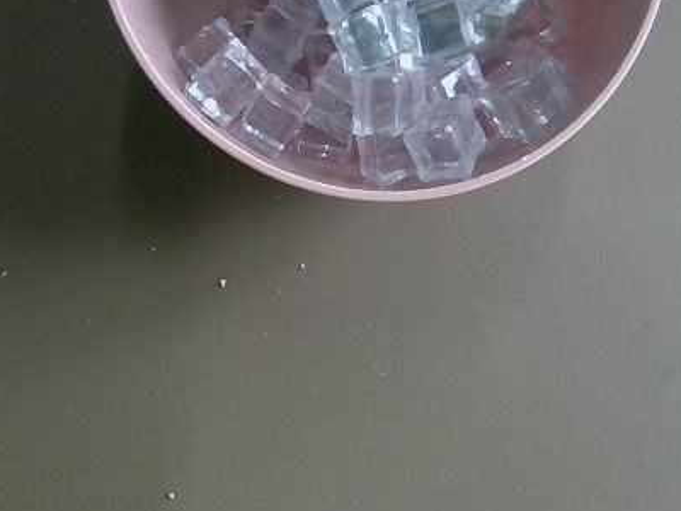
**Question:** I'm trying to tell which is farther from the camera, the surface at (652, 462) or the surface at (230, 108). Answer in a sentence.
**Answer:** As for the surface at (652, 462) and the surface at (230, 108), the farther away is the surface at (652, 462).

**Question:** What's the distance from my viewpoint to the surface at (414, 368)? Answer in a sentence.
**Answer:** From where the picture was taken, the surface at (414, 368) is about 0.368 metres away.

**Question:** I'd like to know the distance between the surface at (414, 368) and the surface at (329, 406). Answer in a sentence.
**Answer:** As the crow flies, the surface at (414, 368) to the surface at (329, 406) is 0.044 metres.

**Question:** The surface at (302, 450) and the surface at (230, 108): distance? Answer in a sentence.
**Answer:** The distance from the surface at (302, 450) to the surface at (230, 108) is 0.161 metres.

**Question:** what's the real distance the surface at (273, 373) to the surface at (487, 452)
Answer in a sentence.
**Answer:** The surface at (273, 373) and the surface at (487, 452) sit about 0.107 metres from each other.

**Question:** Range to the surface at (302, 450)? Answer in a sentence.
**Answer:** The scene depth at the surface at (302, 450) is 0.362 metres.

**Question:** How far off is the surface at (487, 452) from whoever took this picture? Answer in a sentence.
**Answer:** The distance from the camera to the surface at (487, 452) is 0.368 metres.

